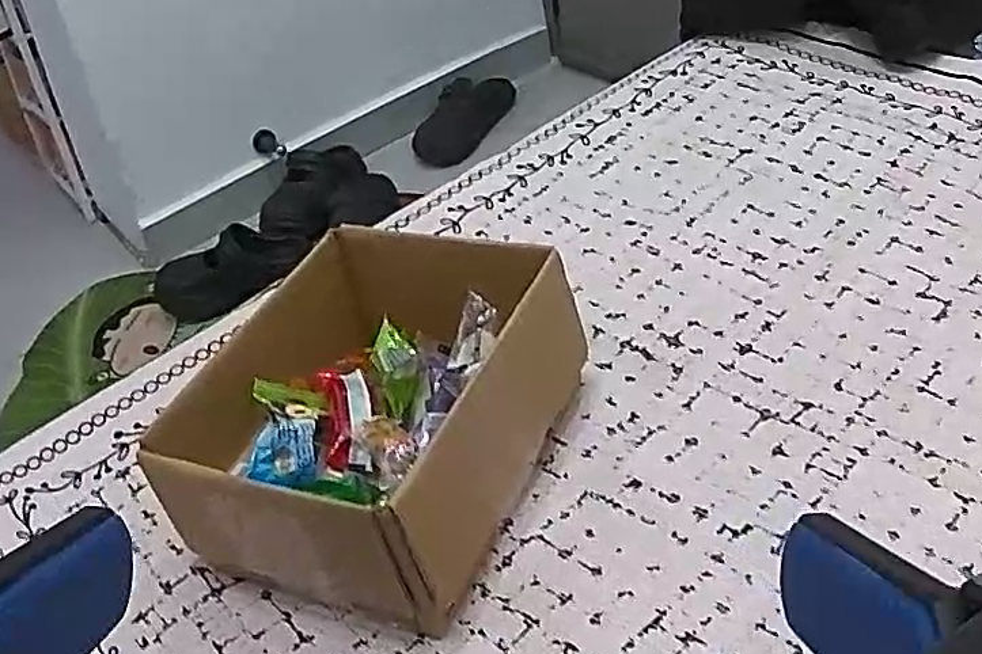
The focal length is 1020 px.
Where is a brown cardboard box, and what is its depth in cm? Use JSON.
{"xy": [405, 558], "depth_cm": 42.7}
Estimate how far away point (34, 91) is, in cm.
174.5
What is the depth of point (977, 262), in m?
0.59
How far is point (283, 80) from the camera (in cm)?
171.2
